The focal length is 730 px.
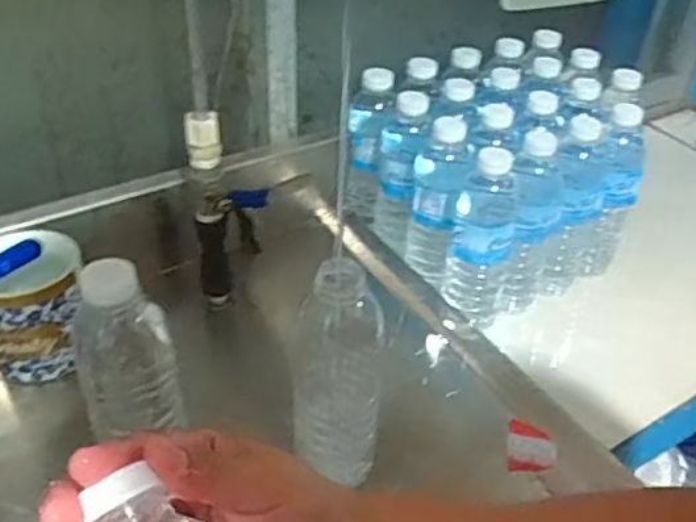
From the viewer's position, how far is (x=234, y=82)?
2.589 ft

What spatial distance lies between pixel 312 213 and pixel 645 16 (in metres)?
0.72

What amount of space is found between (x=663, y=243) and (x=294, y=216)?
0.60 m

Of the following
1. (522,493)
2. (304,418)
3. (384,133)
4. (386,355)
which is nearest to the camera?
(304,418)

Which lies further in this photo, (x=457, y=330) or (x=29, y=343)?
(x=457, y=330)

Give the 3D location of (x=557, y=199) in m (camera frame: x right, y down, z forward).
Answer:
(0.212, -0.063, 0.727)

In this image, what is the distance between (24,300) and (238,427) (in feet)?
1.18

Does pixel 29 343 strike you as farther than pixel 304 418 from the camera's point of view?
Yes

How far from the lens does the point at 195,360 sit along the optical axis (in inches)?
33.29

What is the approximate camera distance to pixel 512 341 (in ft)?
3.55

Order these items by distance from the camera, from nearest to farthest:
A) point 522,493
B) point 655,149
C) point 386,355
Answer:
point 522,493, point 386,355, point 655,149

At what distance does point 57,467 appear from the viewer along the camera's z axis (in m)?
0.63

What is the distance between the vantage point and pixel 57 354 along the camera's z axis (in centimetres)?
62.6

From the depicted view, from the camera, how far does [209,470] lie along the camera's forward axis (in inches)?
11.47

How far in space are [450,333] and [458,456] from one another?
142mm

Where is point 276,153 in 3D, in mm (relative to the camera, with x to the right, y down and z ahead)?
(-73, -112, 767)

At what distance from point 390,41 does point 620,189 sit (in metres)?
0.30

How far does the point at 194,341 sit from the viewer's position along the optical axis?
834 millimetres

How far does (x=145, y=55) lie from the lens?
2.416ft

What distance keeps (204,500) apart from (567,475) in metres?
0.38

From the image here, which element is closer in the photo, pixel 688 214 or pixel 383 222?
pixel 383 222

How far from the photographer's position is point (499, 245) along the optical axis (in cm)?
67.9

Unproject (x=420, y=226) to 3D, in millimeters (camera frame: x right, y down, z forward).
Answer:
(74, -35, 737)
